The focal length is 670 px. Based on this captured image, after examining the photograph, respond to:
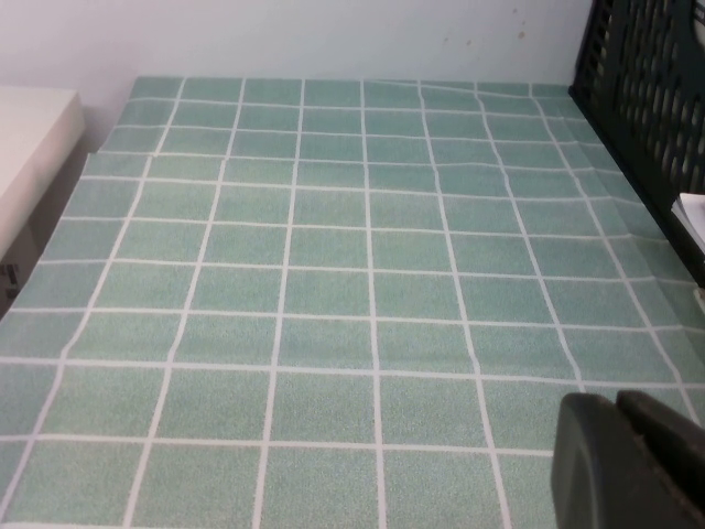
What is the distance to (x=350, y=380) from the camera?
32.7 cm

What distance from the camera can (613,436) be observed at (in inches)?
3.78

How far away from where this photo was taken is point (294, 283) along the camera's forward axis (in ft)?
1.252

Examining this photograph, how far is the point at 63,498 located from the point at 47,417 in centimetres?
4.5

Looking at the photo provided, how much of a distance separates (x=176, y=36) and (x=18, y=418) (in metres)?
0.379

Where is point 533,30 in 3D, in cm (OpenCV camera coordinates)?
(15.5, -21.0, 58.3)

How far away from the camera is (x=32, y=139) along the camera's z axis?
0.490 meters

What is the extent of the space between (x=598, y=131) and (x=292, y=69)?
0.871 feet

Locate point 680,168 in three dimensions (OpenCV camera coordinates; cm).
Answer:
(20.8, -6.7, 43.0)

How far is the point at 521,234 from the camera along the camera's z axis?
43.2cm

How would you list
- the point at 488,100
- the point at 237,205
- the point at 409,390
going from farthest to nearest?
the point at 488,100, the point at 237,205, the point at 409,390

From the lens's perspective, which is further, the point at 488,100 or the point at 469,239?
the point at 488,100

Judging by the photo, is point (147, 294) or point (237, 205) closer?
point (147, 294)

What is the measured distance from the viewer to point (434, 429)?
30.7 cm

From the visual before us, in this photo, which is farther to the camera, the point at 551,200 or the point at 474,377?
the point at 551,200

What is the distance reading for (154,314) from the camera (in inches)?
14.01

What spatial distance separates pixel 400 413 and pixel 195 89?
373 millimetres

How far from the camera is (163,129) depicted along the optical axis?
513 millimetres

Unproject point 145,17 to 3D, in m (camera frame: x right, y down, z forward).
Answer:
(-0.172, -0.212, 0.559)

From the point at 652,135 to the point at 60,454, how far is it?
16.26 inches

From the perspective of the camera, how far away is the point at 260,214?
17.04 inches

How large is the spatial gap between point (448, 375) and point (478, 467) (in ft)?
0.175

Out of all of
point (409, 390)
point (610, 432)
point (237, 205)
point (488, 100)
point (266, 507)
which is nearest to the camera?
point (610, 432)
